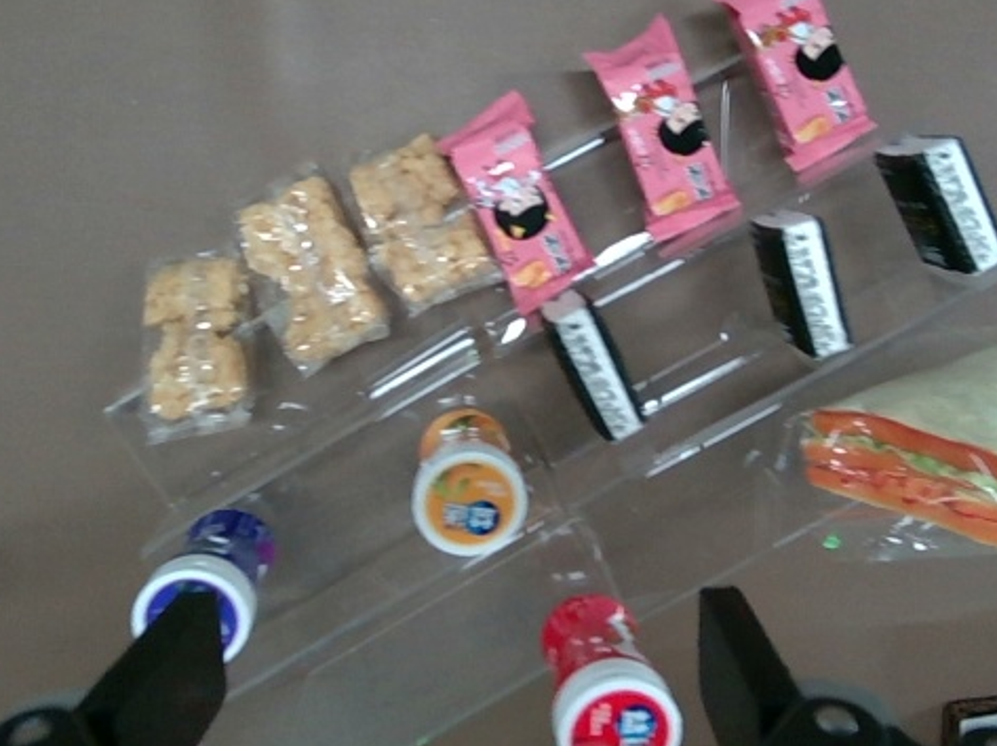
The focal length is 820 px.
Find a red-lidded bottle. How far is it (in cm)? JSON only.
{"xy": [612, 711], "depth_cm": 35.4}
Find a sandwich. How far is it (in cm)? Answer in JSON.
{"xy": [945, 443], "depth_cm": 35.6}
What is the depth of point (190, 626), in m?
0.124
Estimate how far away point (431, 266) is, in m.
0.497
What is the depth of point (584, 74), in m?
0.539
